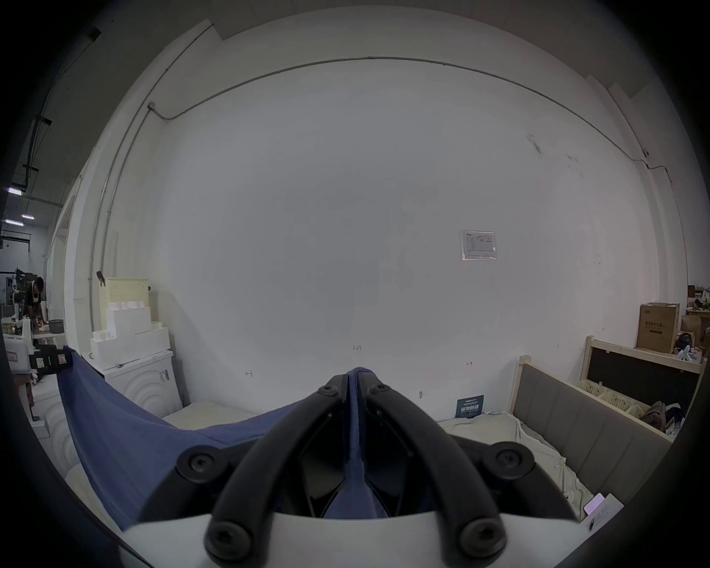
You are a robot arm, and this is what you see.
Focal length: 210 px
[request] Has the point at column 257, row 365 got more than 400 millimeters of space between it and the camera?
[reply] Yes.
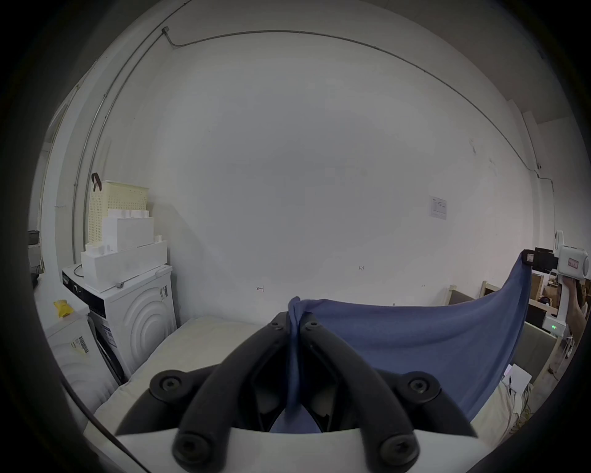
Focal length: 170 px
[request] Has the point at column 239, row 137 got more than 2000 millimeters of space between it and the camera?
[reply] No.
